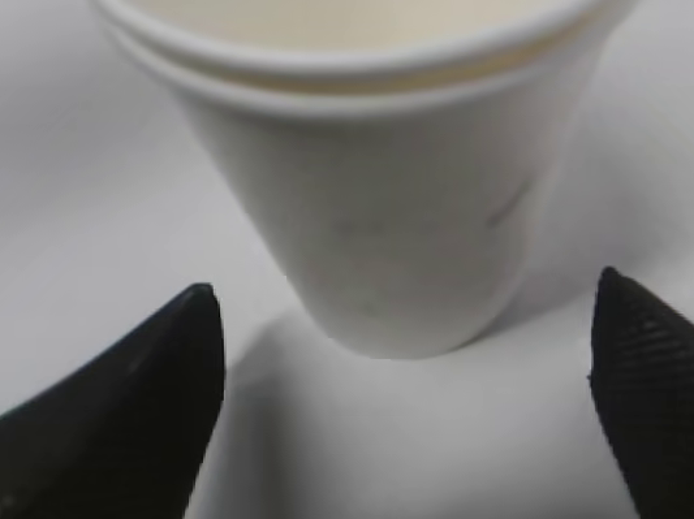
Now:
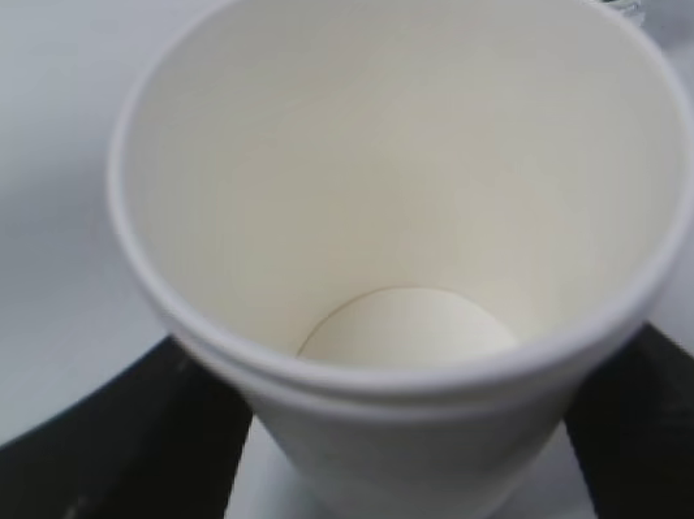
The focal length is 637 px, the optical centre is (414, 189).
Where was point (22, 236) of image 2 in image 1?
out of view
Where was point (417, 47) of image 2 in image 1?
out of view
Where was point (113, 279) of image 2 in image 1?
[98, 171]
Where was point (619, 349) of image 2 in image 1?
on the gripper
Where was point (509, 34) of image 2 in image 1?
out of view
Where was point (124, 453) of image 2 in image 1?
on the gripper
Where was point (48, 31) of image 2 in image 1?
out of view
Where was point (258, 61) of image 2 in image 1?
out of view
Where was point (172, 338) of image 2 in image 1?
on the gripper
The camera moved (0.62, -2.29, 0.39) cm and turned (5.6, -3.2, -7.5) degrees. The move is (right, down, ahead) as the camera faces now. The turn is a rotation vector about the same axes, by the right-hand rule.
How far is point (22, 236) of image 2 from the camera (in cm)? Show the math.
Same point in image 1: out of view, so can't triangulate
Depth ≈ 18.9 cm
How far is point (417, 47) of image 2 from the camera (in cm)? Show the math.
Same point in image 1: out of view, so can't triangulate
Depth ≈ 12.0 cm
